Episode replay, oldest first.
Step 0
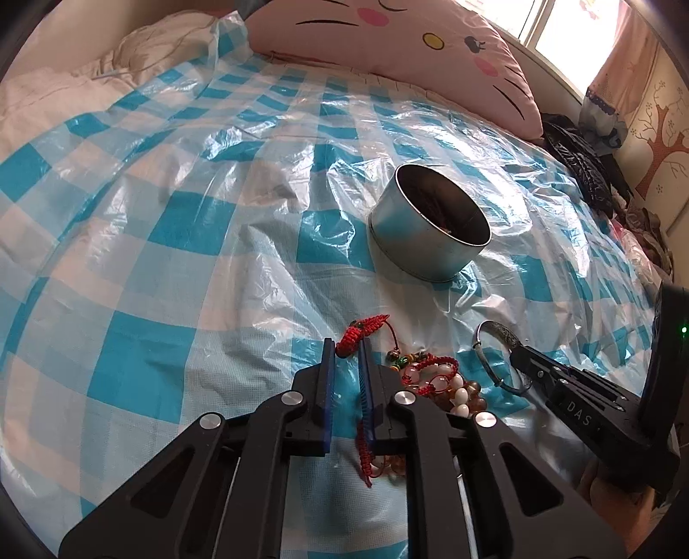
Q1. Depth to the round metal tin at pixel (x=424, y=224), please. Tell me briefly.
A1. Estimated at 6.8 inches.

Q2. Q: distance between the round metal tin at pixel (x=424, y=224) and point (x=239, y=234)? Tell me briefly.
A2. Close to 5.1 inches.

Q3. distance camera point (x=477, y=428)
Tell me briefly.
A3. I'd estimate 2.4 inches.

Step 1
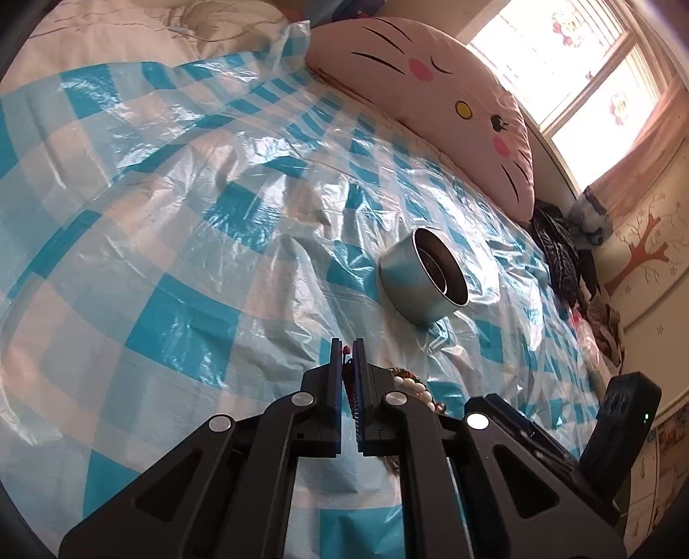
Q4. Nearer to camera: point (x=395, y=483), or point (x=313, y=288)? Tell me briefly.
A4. Point (x=395, y=483) is nearer the lens.

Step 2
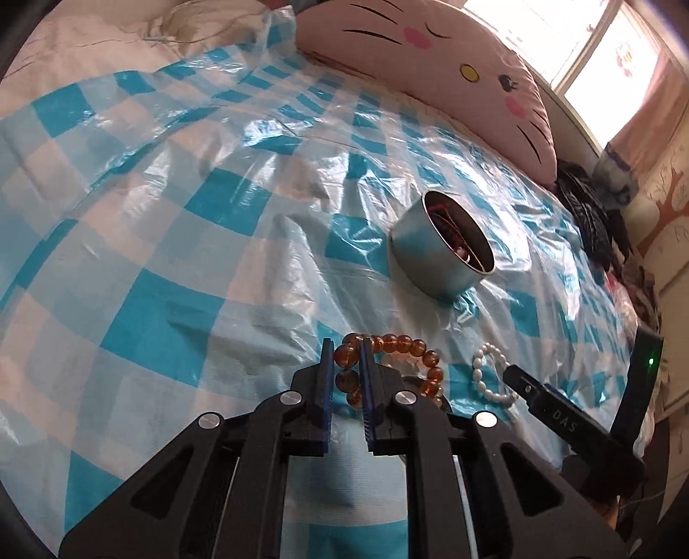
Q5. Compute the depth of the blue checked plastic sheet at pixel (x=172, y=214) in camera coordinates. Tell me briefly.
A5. About 5.9 inches from the camera.

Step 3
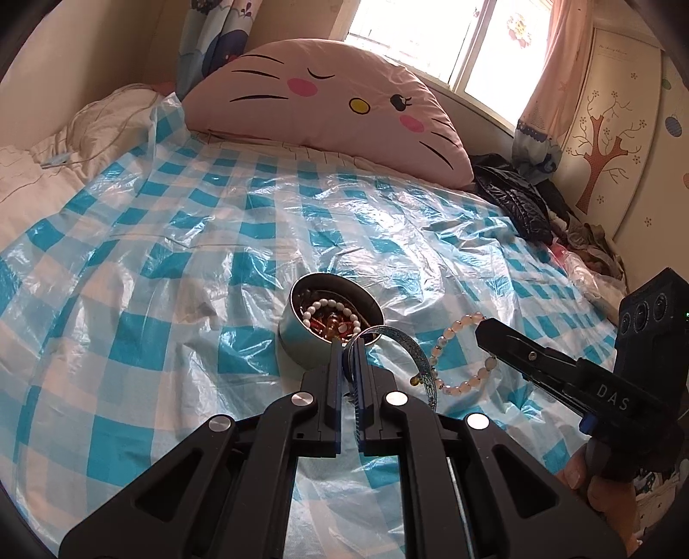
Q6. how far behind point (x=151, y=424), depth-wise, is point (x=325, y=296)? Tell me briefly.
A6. The gap is 5.8 inches.

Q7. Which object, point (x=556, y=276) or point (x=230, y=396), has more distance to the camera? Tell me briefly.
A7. Probably point (x=556, y=276).

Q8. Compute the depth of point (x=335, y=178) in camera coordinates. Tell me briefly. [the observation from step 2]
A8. It's roughly 9.7 inches from the lens.

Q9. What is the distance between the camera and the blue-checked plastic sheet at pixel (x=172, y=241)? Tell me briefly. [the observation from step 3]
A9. Close to 11.6 inches.

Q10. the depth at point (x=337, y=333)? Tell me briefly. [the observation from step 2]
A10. Approximately 6.2 inches.

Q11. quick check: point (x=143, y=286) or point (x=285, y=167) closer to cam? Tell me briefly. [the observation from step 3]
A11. Should be point (x=143, y=286).

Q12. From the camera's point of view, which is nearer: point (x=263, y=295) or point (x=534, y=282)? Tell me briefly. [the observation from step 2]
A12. That's point (x=263, y=295).

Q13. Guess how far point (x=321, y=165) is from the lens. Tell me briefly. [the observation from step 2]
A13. Looks like 9.8 inches.

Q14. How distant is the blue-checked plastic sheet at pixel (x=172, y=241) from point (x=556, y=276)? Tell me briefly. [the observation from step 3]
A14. Roughly 39.1 inches.

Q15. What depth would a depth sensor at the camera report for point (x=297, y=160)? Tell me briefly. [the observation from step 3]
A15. Estimated at 28.5 inches.

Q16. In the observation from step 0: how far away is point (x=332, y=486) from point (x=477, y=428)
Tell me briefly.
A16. Best guess: 2.5 inches.

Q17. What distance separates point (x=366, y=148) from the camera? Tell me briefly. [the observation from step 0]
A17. Its depth is about 11.8 inches.

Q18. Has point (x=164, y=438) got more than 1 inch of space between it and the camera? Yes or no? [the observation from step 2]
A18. Yes

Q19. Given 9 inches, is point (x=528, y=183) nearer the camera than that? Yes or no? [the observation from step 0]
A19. No

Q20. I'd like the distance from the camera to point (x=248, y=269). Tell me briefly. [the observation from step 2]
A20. Depth: 6.3 inches.

